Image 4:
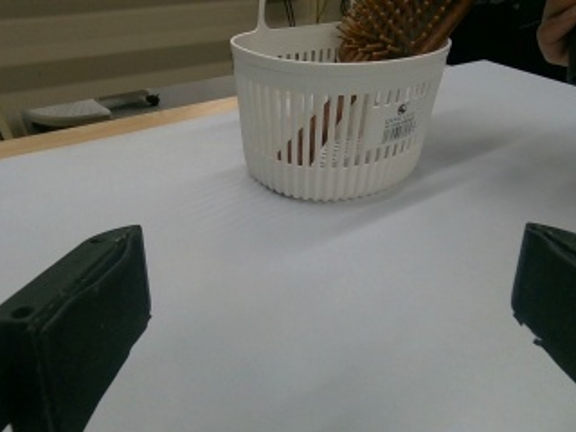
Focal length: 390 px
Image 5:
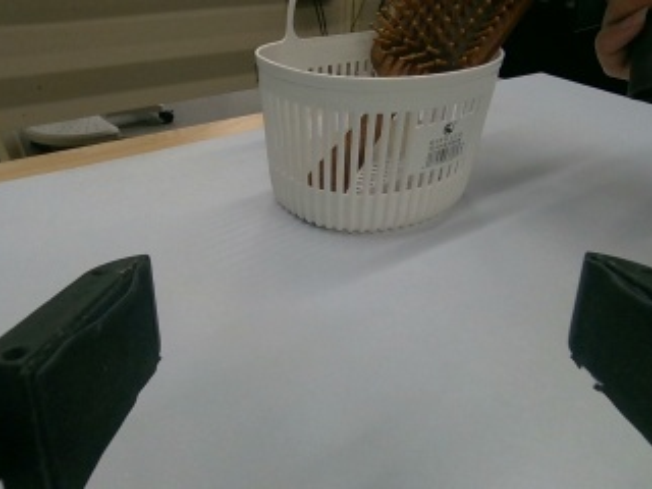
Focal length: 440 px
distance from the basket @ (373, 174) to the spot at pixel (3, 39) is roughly 125.6 centimeters
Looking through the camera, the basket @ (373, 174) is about 26.2 centimeters away.
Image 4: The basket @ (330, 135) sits 25.3 centimeters from the camera.
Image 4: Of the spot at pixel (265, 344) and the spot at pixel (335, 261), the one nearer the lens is the spot at pixel (265, 344).
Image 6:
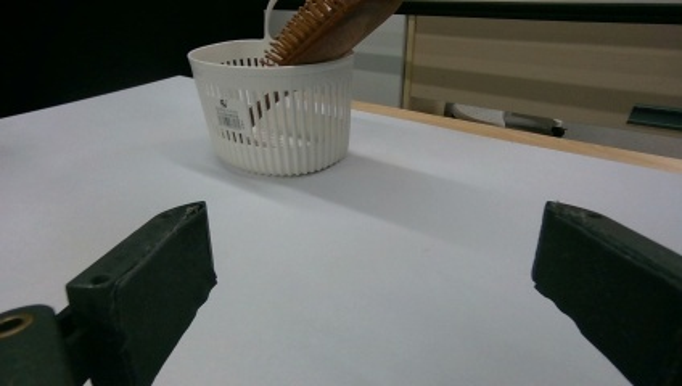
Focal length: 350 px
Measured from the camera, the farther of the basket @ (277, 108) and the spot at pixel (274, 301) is the basket @ (277, 108).
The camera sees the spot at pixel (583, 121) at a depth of 125.2 centimeters.
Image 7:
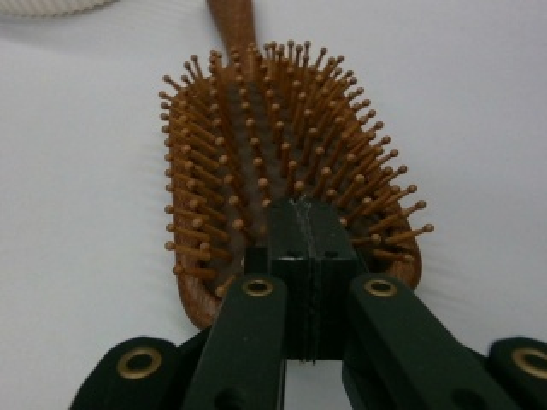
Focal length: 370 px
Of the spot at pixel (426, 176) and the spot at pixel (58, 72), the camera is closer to the spot at pixel (426, 176).
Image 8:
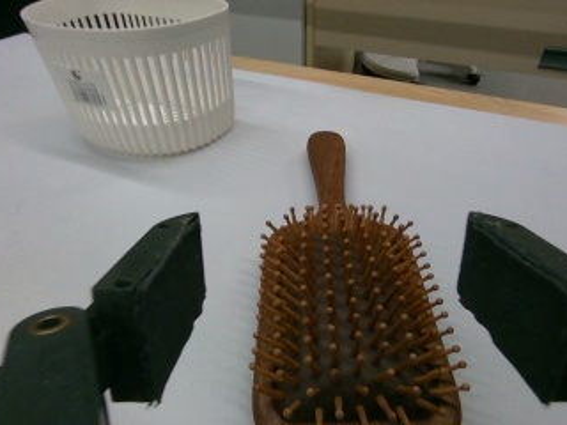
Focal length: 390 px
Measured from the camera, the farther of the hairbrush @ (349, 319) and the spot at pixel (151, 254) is the hairbrush @ (349, 319).
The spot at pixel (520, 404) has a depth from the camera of 15.9 centimeters.
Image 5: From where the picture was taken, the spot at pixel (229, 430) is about 17.6 centimeters away.
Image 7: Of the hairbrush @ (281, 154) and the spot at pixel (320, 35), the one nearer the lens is the hairbrush @ (281, 154).
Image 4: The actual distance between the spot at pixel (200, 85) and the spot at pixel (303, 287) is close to 195.5 centimeters.
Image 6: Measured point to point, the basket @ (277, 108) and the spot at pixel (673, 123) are 138.9 centimeters apart.
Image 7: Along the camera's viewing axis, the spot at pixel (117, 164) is 17.1 centimeters out.
